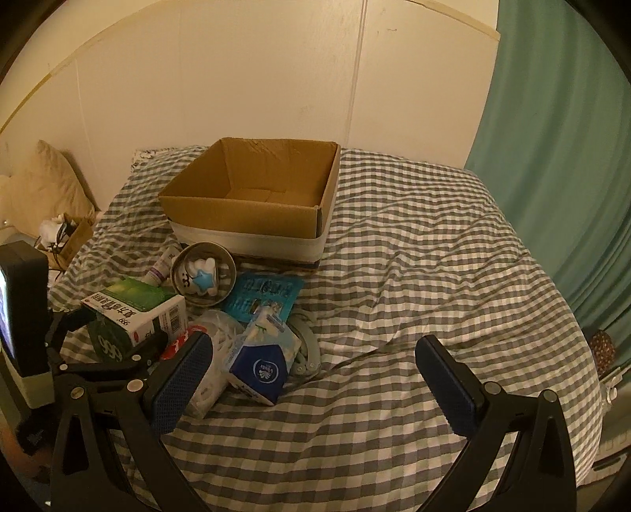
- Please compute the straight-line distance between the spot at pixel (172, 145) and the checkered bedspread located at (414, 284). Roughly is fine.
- About 24 inches
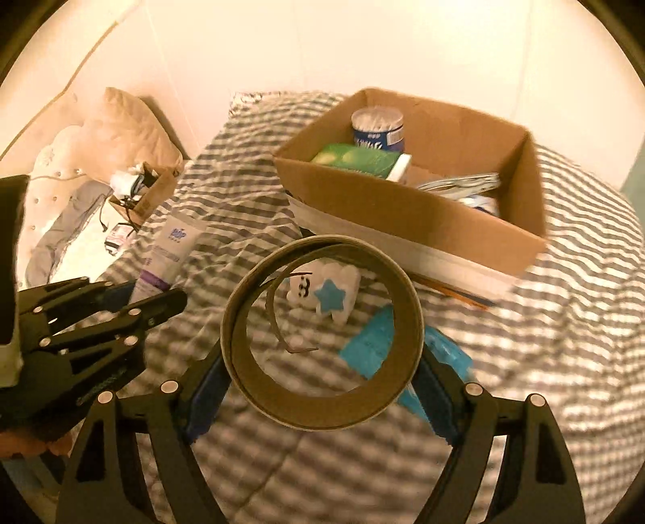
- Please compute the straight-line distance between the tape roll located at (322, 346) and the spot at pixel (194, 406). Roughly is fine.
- About 5 inches
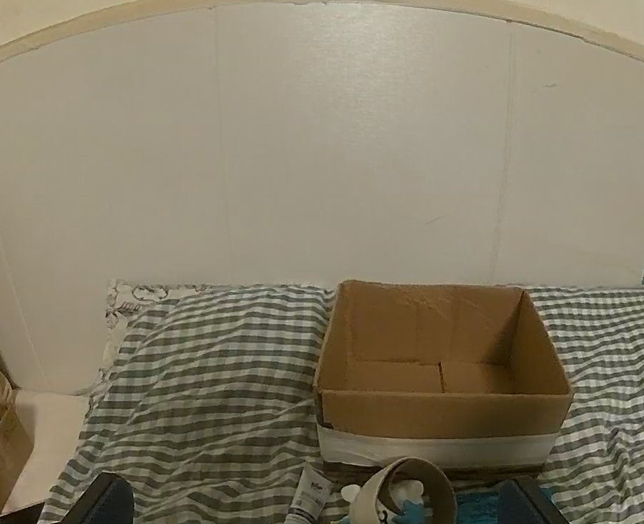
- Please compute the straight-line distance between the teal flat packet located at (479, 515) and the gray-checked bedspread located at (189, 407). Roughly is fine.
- About 12 inches
